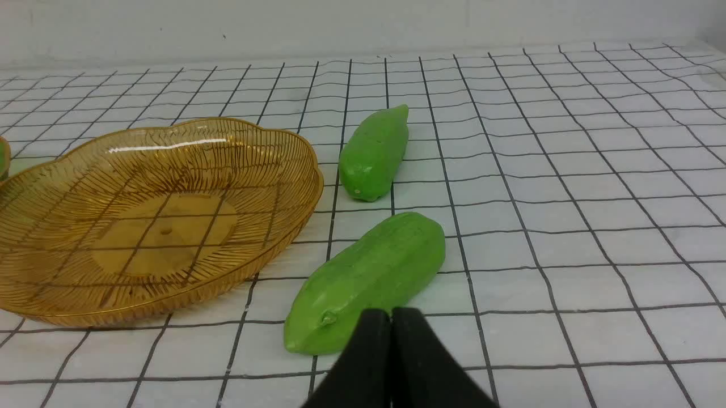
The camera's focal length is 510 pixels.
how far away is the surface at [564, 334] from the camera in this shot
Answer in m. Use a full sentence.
Looking through the camera, the surface at [564, 334] is about 0.296 metres away.

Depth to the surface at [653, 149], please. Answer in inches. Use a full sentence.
The surface at [653, 149] has a depth from the camera of 18.3 inches.

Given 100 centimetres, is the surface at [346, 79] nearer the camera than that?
Yep

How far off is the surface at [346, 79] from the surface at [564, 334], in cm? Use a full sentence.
A string stretched from the surface at [564, 334] to the surface at [346, 79] would measure 45.3 centimetres.

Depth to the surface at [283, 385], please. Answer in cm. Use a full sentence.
The distance between the lens and the surface at [283, 385] is 27.5 centimetres.

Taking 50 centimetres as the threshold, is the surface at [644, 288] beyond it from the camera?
Nope

